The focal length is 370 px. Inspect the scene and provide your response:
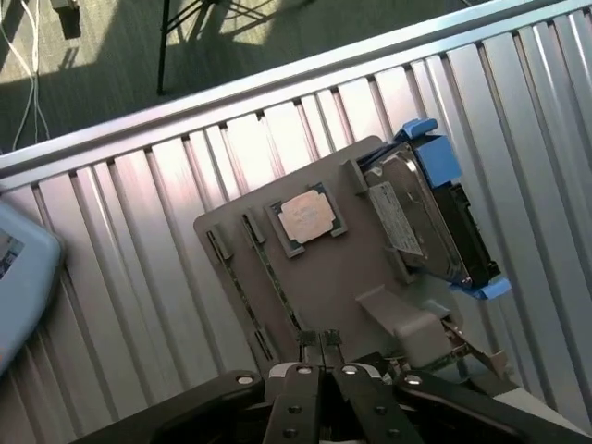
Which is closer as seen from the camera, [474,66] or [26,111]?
[474,66]

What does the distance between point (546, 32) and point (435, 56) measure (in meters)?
0.12

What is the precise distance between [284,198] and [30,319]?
263 mm

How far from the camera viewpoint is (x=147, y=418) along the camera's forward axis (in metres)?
0.08

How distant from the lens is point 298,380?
10.0 cm

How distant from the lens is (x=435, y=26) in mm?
373

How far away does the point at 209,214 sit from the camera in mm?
364

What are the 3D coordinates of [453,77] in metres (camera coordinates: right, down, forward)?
(0.166, -0.156, 0.377)

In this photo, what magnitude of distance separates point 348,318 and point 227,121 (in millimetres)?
235

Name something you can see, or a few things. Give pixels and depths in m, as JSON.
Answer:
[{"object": "ram", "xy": [278, 282], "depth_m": 0.363}, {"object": "holder", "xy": [342, 278], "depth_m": 0.365}]

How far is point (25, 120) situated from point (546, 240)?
1.45 meters

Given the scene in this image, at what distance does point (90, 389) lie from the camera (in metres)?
0.37

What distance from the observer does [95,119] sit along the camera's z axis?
118.0 cm

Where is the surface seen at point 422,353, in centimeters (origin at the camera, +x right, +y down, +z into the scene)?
(8.1, 8.1, 23.1)

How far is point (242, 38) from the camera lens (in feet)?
3.89

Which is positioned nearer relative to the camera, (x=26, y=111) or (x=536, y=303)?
(x=536, y=303)

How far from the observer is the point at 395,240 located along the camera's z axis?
1.068ft
